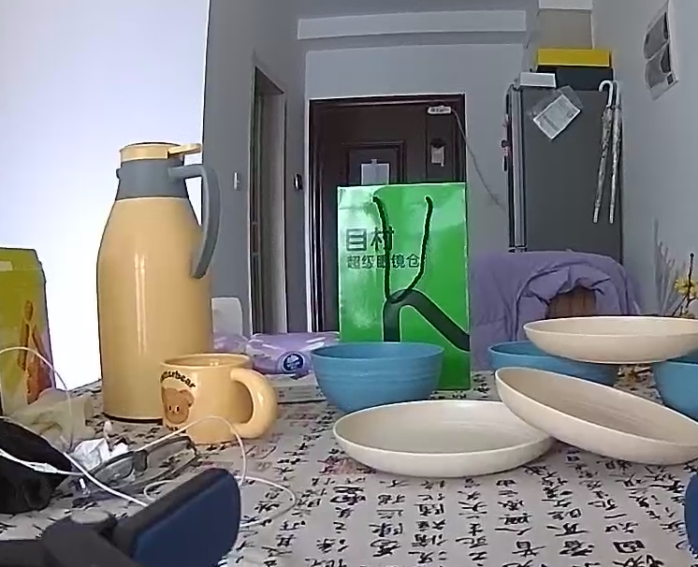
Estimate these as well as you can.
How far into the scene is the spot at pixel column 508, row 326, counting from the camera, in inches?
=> 59.7 in.
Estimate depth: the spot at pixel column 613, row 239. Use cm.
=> 330.3 cm.
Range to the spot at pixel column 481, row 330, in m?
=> 1.523 m.
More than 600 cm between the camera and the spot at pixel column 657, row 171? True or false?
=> False.
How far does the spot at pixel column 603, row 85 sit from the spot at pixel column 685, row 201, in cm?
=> 118.5 cm.
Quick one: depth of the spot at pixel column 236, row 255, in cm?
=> 370.3 cm.
